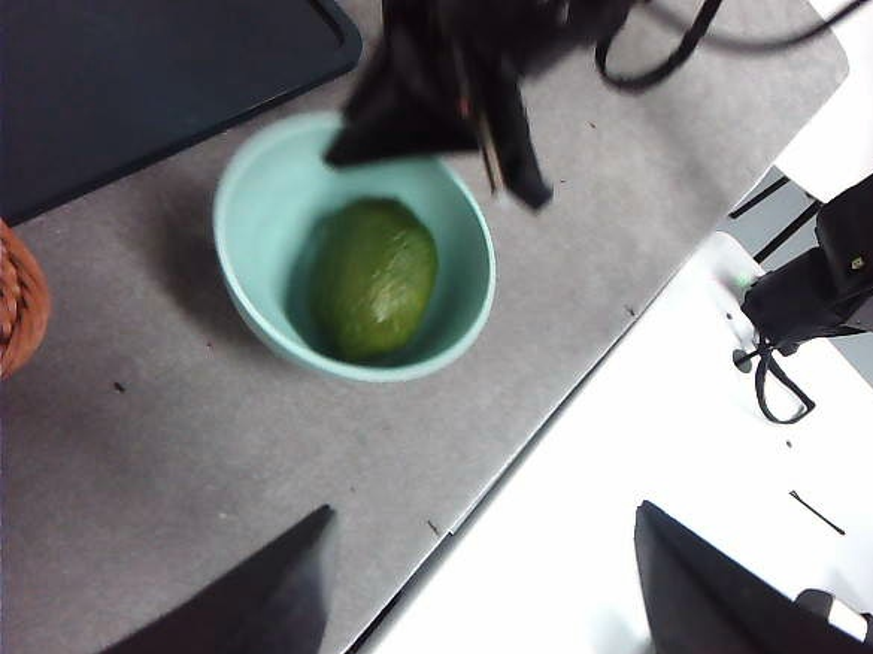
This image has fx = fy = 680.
What offset, measured in the gripper's frame, separates the fingertips from the light blue-green round bowl at 270,179?
[A] right: 10 centimetres, then down: 4 centimetres, then forward: 21 centimetres
[B] left: 10 centimetres, then down: 4 centimetres, then forward: 21 centimetres
[C] left: 10 centimetres, then up: 4 centimetres, then forward: 21 centimetres
[D] right: 10 centimetres, then up: 4 centimetres, then forward: 21 centimetres
-> C
